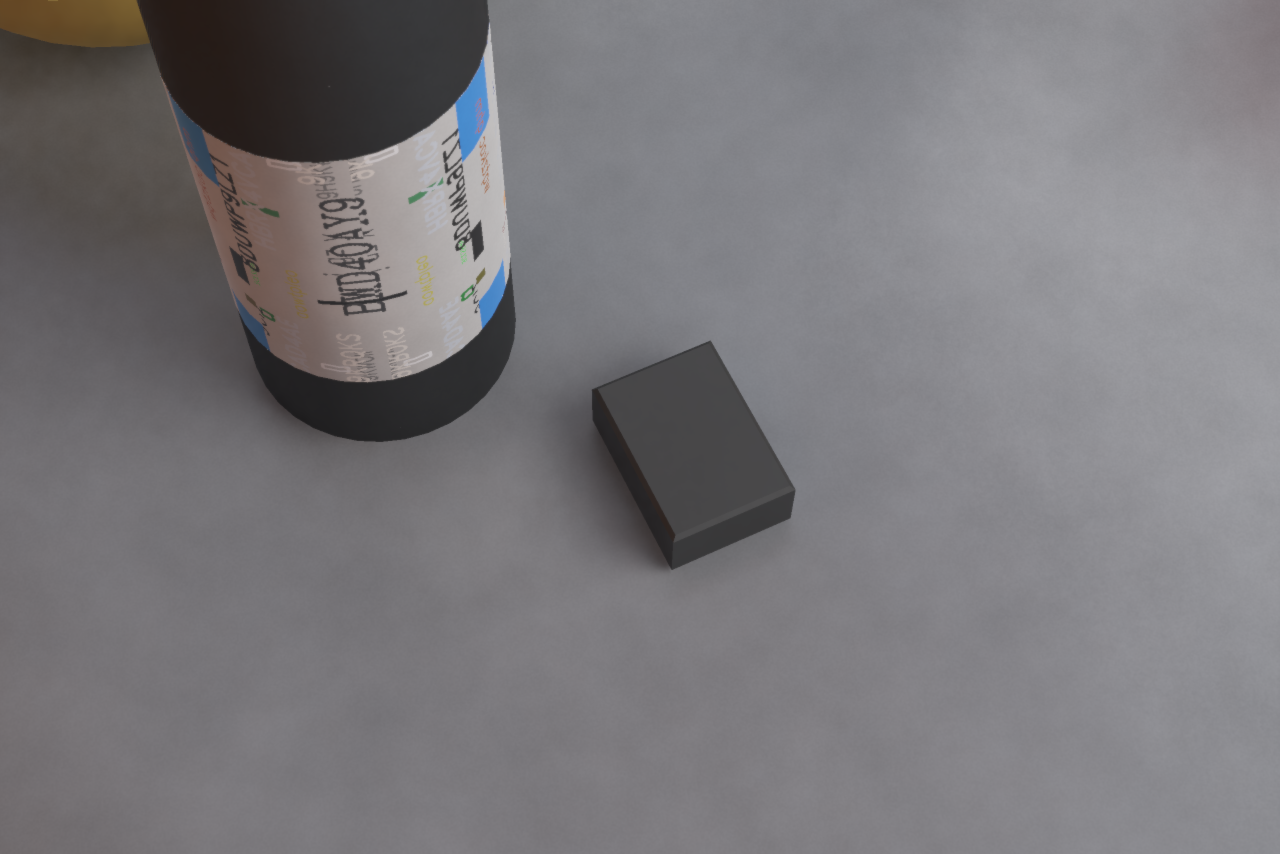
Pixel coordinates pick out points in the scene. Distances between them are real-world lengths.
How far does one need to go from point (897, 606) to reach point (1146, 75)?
0.751 feet

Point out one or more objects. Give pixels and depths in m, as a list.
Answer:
- block (692, 454): 0.620 m

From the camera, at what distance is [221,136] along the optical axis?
511 millimetres

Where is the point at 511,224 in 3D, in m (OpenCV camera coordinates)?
(-0.044, -0.069, 0.687)

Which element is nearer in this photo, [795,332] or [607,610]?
[607,610]

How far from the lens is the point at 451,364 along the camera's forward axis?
621mm

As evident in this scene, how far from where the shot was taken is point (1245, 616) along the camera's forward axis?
24.49 inches

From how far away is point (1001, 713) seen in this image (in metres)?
0.607

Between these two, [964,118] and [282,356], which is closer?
[282,356]

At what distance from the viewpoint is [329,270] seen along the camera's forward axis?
55.6 cm

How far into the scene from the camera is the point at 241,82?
1.586 feet

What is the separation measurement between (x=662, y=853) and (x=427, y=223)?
0.639 ft

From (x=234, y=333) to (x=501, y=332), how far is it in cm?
9.3

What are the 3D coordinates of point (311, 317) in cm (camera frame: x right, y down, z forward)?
(-9.5, -3.2, 58.0)

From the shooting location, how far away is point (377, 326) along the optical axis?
0.584 metres

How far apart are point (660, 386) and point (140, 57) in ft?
0.777

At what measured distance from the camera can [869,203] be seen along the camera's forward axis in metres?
0.692

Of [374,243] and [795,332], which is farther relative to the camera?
[795,332]
